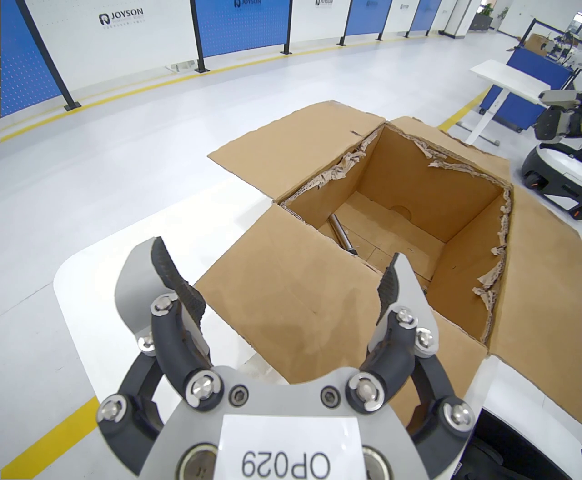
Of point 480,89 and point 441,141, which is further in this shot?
point 480,89

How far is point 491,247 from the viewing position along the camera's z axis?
0.859 ft

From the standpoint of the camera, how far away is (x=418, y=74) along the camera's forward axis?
302.3 centimetres

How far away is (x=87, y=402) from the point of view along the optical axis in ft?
2.541

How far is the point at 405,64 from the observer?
10.589ft

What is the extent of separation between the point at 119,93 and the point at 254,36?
1.846 meters

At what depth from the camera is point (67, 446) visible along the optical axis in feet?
2.264

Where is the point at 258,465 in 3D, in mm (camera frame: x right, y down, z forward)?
(-6, 59, 55)

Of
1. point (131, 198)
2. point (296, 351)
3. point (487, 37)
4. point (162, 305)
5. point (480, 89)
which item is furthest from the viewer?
point (487, 37)

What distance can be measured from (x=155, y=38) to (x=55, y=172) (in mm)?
1746

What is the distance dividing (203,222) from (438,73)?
4580mm

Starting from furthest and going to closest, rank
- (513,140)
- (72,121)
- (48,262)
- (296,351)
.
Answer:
(513,140) > (72,121) > (48,262) > (296,351)

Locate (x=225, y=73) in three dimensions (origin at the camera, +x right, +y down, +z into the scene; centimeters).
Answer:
(-67.2, -203.5, 249.7)

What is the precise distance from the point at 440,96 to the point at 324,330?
3.738 meters

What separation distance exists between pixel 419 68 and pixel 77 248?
4.755m

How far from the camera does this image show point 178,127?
1.783m

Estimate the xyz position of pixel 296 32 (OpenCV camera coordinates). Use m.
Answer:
(0.206, -3.085, 2.996)

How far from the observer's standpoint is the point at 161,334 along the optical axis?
7.5 centimetres

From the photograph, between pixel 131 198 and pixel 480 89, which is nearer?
pixel 131 198

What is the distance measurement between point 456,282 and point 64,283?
0.580 meters

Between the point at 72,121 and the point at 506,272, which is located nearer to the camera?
the point at 506,272

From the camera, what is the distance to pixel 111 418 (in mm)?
66

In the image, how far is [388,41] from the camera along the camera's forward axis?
399.5cm
